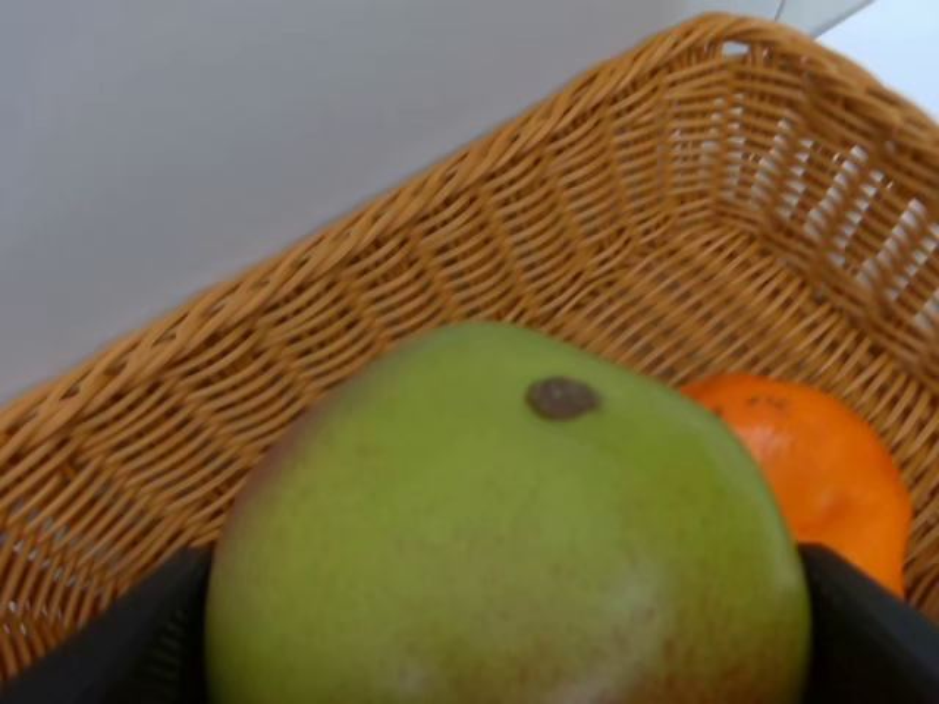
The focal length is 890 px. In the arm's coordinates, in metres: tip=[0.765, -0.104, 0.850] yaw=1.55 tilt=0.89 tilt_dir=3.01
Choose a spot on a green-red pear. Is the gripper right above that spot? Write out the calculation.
Green-red pear: at (506, 544)
Where the gripper would land: (504, 574)
Gap right in the image ≈ -0.006 m
Gap up in the image ≈ -0.007 m, after correcting for the viewing angle (in raw pixels, the point is above the landing spot)
Image right, in the arm's axes = (cos(yaw), sin(yaw)) = (cos(1.55), sin(1.55)) = (0.021, 1.000)
Image up, in the arm's axes = (-sin(yaw), cos(yaw)) = (-1.000, 0.021)
Move = gap right × image right + gap up × image up = -0.006 × (0.021, 1.000) + (-0.007) × (-1.000, 0.021) = (0.007, -0.006) m
New position = tip + move = (0.765, -0.104) + (0.007, -0.006) = (0.772, -0.110) m
Length of the move = √(0.007² + (-0.006)²) = 0.009 m
Lined up (within 0.02 m)? 0.009 < 0.02, so yes
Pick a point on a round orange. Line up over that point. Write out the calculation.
Round orange: at (815, 462)
Where the gripper would land: (504, 574)
Gap right in the image ≈ 0.079 m
Gap up in the image ≈ 0.040 m
Image right, in the arm's axes = (cos(yaw), sin(yaw)) = (cos(1.55), sin(1.55)) = (0.021, 1.000)
Image up, in the arm's axes = (-sin(yaw), cos(yaw)) = (-1.000, 0.021)
Move = gap right × image right + gap up × image up = 0.079 × (0.021, 1.000) + 0.040 × (-1.000, 0.021) = (-0.038, 0.080) m
New position = tip + move = (0.765, -0.104) + (-0.038, 0.080) = (0.727, -0.024) m
Length of the move = √((-0.038)² + 0.080²) = 0.089 m
Lined up before the move (within 0.02 m)? 0.089 ≥ 0.02, so no
